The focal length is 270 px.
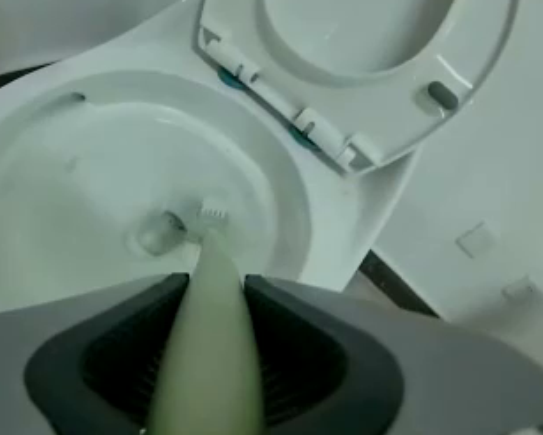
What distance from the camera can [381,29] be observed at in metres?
0.271

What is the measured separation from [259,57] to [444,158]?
528 mm

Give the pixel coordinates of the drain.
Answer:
(160, 230)

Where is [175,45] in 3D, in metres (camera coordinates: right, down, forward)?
(-0.138, -0.256, 0.326)

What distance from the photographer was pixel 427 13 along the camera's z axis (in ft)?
0.790

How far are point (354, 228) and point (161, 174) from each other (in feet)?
0.809

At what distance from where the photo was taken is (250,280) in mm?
112

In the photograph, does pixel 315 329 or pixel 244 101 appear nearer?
pixel 315 329

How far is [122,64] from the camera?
0.255 meters

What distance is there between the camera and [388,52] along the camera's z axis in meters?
0.277

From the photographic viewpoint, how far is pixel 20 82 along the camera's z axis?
0.166 meters

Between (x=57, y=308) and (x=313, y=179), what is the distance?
293 mm

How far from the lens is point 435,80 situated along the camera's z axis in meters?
0.256

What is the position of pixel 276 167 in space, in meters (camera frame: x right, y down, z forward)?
(0.008, -0.066, 0.354)

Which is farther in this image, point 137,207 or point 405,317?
point 137,207

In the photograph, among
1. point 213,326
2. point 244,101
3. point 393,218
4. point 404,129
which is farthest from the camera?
point 393,218

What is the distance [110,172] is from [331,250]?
0.271 meters

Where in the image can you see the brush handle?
[204,373]

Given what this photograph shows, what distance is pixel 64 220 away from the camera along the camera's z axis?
0.241 m
